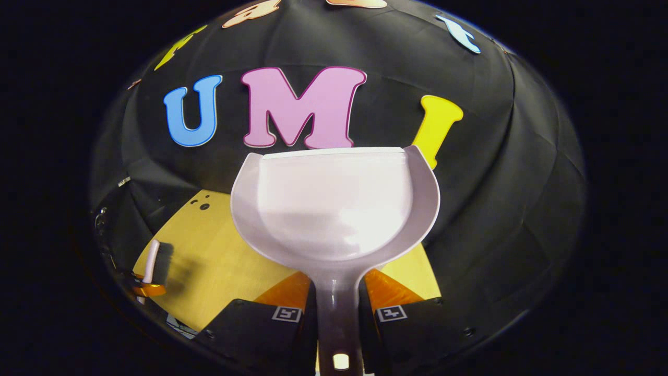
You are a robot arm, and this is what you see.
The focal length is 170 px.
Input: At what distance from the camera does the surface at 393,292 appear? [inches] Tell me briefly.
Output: The camera is separated from the surface at 393,292 by 3.4 inches.
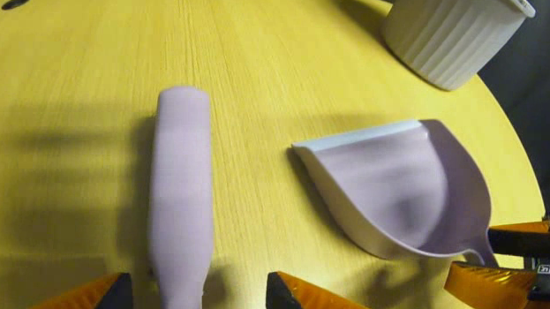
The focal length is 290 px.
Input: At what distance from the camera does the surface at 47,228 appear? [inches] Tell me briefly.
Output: The camera is separated from the surface at 47,228 by 5.6 inches.
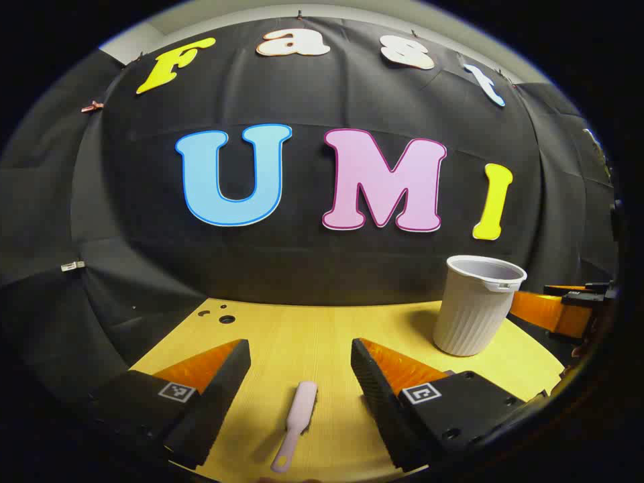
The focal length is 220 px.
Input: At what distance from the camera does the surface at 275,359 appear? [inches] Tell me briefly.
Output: The camera is separated from the surface at 275,359 by 17.1 inches.
